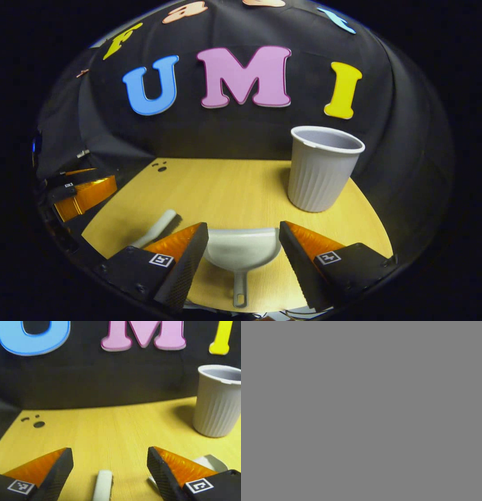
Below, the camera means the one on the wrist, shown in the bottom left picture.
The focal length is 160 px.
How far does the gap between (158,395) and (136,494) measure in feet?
1.719

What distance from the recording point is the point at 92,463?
0.462 meters

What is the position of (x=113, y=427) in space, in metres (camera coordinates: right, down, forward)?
(-0.029, 0.080, 0.637)

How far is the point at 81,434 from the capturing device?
59.7 centimetres

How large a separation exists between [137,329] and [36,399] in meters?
0.550

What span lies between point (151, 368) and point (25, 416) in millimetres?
660

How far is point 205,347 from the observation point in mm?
552

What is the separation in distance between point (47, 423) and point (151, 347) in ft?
1.889

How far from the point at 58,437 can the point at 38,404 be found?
242 mm

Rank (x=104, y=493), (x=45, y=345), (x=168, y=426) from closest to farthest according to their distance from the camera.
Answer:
(x=104, y=493), (x=45, y=345), (x=168, y=426)

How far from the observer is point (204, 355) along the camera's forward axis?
1.911ft

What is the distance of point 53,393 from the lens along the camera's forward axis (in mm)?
615

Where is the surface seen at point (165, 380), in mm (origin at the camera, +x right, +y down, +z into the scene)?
(202, -151, 661)

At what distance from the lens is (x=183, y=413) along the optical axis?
71.4 cm

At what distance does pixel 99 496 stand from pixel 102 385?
0.467 m

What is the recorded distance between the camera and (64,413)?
2.388 ft

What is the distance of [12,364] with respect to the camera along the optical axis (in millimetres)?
456

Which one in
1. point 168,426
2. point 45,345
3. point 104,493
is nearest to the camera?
point 104,493

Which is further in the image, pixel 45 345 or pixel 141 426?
pixel 141 426

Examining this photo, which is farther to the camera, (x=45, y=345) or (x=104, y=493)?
(x=45, y=345)

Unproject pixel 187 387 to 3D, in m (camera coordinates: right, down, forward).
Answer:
(0.344, -0.119, 0.727)

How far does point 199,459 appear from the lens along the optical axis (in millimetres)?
451
